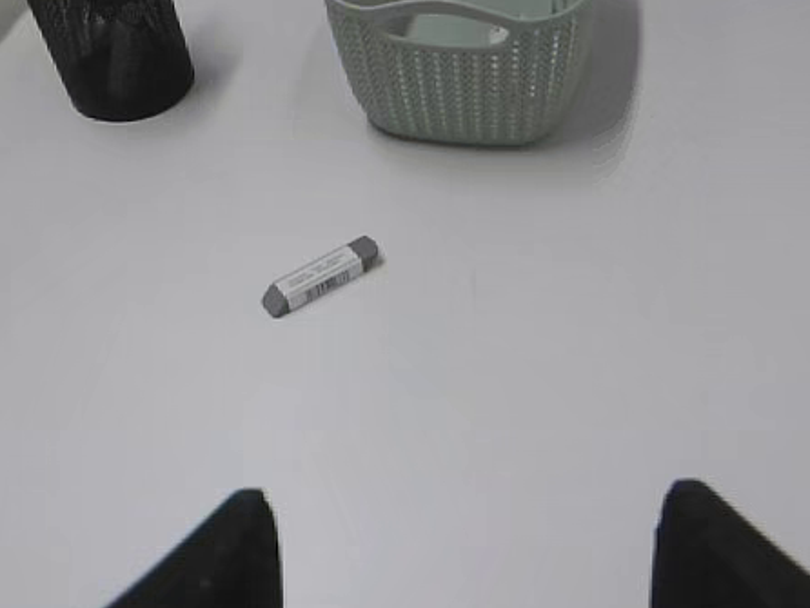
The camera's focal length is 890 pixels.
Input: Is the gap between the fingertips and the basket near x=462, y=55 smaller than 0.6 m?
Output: yes
